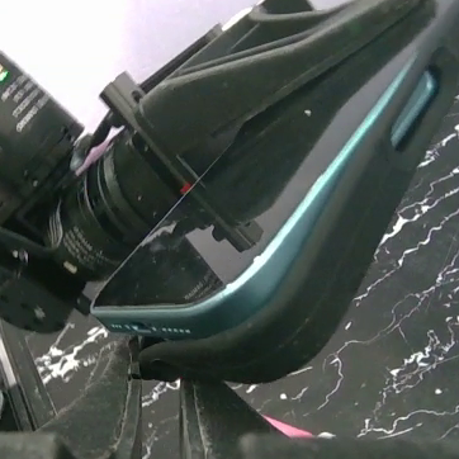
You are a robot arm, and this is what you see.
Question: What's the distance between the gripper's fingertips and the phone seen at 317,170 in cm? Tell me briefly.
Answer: About 8.5 cm from the phone seen at 317,170.

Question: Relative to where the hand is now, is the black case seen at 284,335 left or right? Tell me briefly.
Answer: Hmm, right.

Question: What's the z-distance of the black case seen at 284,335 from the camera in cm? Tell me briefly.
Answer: Close to 7.1 cm.

